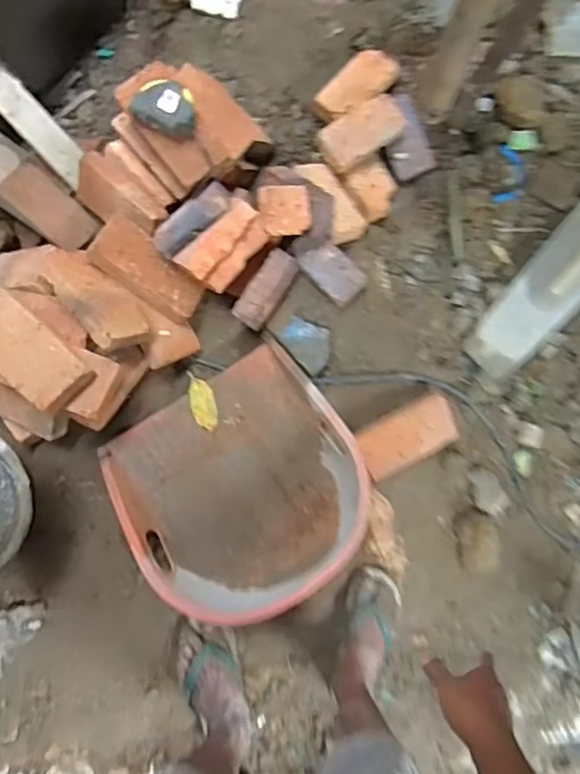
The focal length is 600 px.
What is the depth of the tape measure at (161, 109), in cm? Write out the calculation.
Edges: (127, 110), (195, 110)
Physical span ≈ 11.2 cm
Apparent span = 195 - 127 = 68 px
Depth = focal length × physical span / apparent span = 600 × 11.2 / 68 = 98.8 cm
